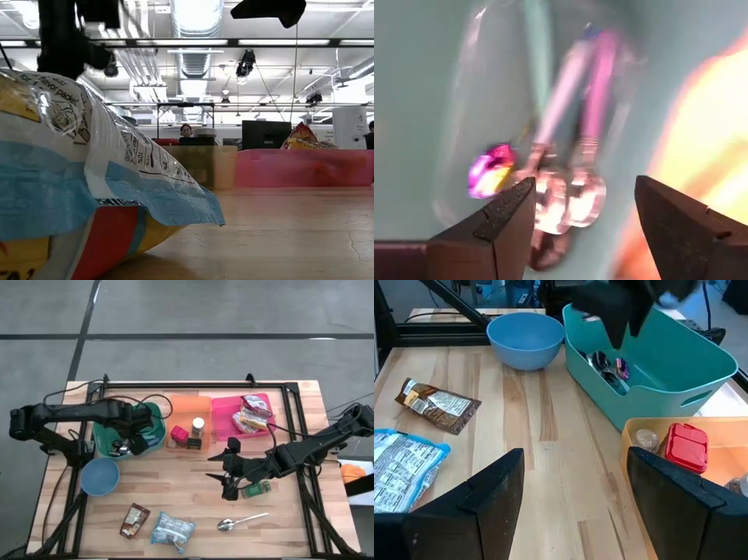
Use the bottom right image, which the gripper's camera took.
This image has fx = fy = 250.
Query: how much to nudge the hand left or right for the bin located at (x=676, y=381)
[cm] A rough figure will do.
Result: The off-center distance of the bin located at (x=676, y=381) from the gripper centerline is 21 centimetres right.
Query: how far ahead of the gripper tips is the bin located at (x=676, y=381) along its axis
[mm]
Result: The approach-axis offset between the TCP and the bin located at (x=676, y=381) is 378 millimetres.
